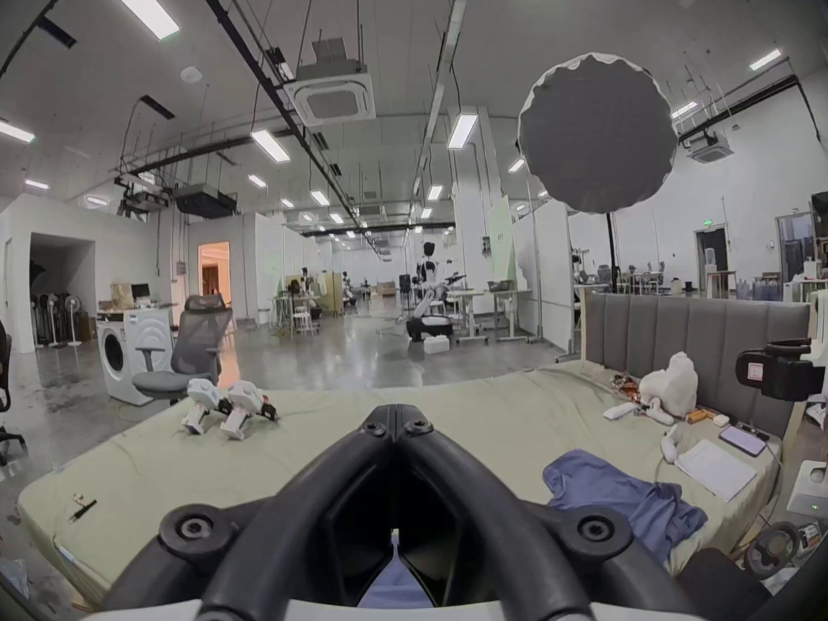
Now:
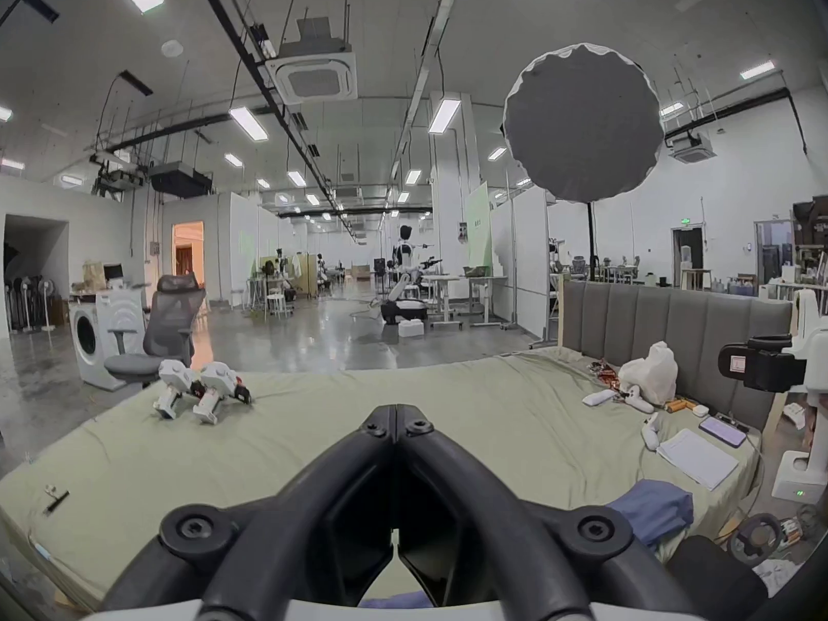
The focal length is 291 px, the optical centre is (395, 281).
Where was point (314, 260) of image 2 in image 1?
[340, 278]
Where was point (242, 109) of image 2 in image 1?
[263, 132]
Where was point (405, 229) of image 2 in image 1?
[429, 245]
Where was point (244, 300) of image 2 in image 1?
[270, 318]
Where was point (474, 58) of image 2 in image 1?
[488, 71]
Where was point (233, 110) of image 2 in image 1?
[254, 132]
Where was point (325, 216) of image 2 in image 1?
[349, 234]
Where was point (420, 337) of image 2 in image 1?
[446, 353]
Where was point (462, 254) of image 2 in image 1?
[486, 269]
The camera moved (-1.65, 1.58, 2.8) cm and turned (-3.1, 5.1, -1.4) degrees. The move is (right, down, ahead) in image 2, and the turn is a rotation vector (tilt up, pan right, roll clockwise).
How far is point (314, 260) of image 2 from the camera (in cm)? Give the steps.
Match in image 1: (340, 278)
Lens distortion: small
With the camera's turn undone = (340, 278) rotated by (3.1, -5.1, 1.4) degrees = (313, 260)
Disparity in x = 313 - 314 = -1 px, too small to triangulate
Depth ~ 743.6 cm
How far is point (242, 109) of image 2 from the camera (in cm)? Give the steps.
Match in image 1: (263, 132)
Lens distortion: too large to triangulate
Depth ~ 353.7 cm
